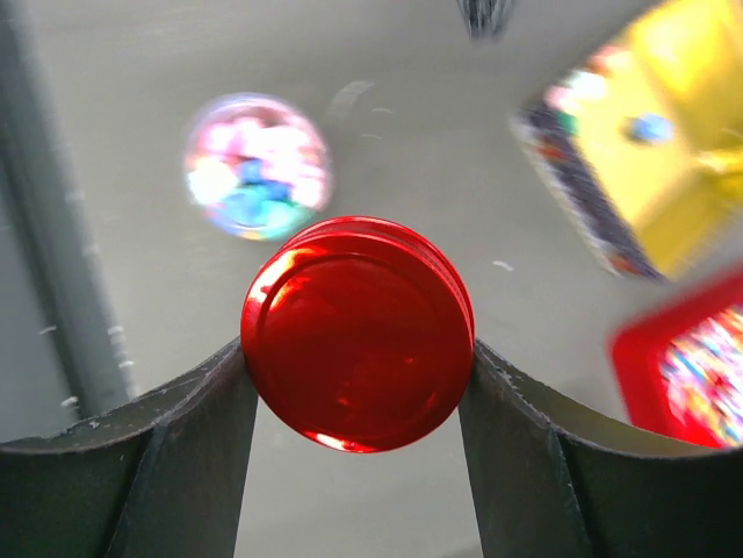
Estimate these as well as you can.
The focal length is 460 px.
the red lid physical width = 0.061 m
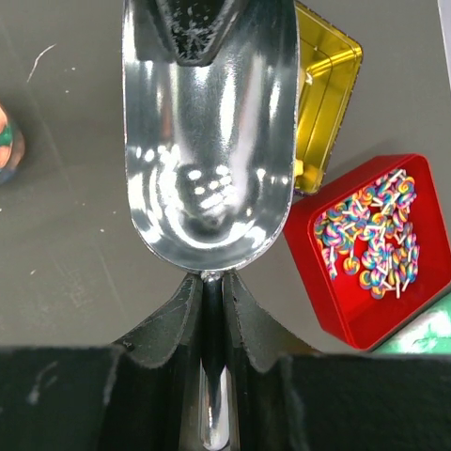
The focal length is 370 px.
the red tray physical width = 0.197 m
